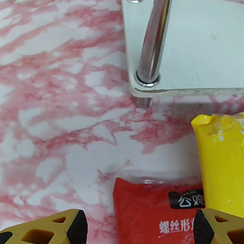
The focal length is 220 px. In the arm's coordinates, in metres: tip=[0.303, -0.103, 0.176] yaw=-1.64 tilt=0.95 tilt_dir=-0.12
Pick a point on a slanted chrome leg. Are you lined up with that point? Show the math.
Slanted chrome leg: pixel (155, 24)
Spot straight below the gripper: (120, 215)
Offset right in the picture ≈ 0.023 m
Offset up in the picture ≈ 0.141 m
Picture right, in the arm's axes = (cos(yaw), sin(yaw)) = (cos(-1.64), sin(-1.64)) = (-0.069, -0.998)
Picture up, in the arm's axes = (-sin(yaw), cos(yaw)) = (0.998, -0.069)
Move = offset right × picture right + offset up × picture up = 0.023 × (-0.069, -0.998) + 0.141 × (0.998, -0.069) = (0.139, -0.033) m
New position = tip + move = (0.303, -0.103) + (0.139, -0.033) = (0.442, -0.136) m
Length of the move = √(0.139² + (-0.033)²) = 0.143 m
Lined up (within 0.02 m)? 0.143 ≥ 0.02, so no
